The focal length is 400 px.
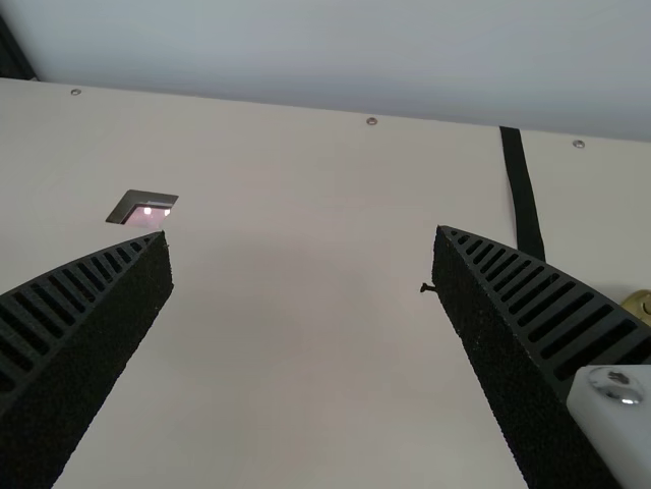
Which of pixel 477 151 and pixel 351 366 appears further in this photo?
pixel 477 151

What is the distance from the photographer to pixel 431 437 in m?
0.283

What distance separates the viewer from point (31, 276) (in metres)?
0.379

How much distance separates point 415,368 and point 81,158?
1.520 feet

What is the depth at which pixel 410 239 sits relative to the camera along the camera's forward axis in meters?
0.399

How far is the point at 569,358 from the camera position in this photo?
7.0 centimetres

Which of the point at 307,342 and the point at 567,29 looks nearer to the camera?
the point at 307,342

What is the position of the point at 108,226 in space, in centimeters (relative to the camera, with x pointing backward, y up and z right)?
(-41.9, 1.8, -23.0)

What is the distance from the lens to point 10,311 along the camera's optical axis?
79 millimetres

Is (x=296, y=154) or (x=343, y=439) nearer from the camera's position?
(x=343, y=439)

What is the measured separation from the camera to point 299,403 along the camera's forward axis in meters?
0.300

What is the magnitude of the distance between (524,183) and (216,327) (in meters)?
0.363

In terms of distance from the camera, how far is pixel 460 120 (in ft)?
1.855

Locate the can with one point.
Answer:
[638, 305]

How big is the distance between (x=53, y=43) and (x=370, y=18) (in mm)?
494

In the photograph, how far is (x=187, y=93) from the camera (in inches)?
24.57

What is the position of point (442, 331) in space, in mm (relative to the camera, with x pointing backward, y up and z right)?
(-335, -73, 98)

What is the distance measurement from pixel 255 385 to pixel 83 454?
0.127 m
